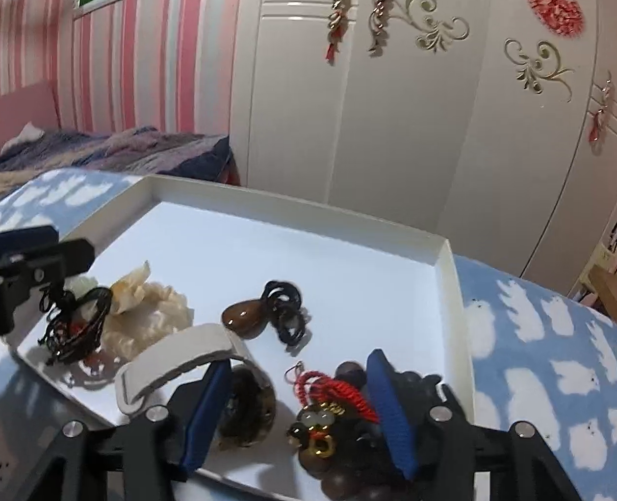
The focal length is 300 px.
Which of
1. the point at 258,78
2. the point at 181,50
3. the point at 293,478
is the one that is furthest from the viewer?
the point at 181,50

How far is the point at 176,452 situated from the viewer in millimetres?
58

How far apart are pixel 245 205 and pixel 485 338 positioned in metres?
0.261

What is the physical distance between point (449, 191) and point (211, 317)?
0.938 metres

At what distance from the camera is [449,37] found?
664 mm

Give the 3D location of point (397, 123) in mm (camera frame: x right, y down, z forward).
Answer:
(279, -404, 864)

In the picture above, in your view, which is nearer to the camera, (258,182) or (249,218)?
(249,218)

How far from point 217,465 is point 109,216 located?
25.0 cm

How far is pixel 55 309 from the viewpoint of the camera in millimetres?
177

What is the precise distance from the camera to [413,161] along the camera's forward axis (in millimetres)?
915

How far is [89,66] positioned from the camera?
154.2 centimetres

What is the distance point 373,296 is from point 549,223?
1018 mm

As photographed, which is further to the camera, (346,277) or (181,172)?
(181,172)

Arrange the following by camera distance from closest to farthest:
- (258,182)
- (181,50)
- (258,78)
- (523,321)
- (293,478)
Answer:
(293,478), (523,321), (258,78), (258,182), (181,50)

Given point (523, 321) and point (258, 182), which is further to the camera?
point (258, 182)

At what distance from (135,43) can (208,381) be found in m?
2.255

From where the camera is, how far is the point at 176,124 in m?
1.691

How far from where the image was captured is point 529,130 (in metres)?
0.719

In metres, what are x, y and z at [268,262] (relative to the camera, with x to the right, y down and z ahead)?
(-0.035, 0.010, 0.260)

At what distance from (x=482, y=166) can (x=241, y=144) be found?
84.0cm

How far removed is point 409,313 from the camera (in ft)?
0.763

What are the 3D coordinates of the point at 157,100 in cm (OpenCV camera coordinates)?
(-96.8, -100.7, 162.6)

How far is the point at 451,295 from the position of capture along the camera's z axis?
0.224m
